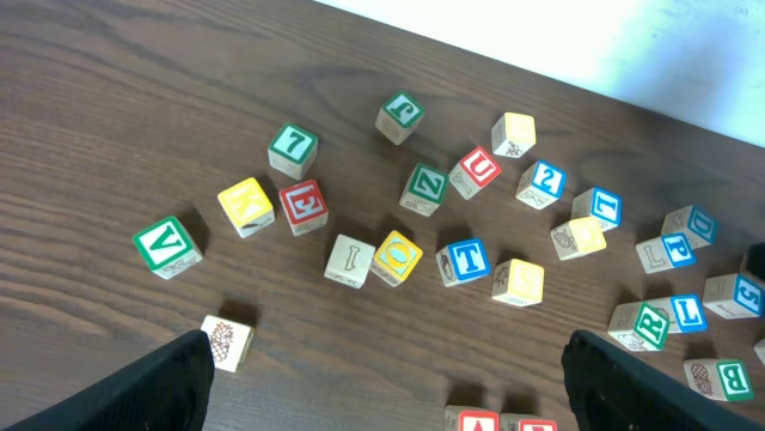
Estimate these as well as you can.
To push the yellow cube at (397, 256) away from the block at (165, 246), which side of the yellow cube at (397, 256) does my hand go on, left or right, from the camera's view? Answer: Left
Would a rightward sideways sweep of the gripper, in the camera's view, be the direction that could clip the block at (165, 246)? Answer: No
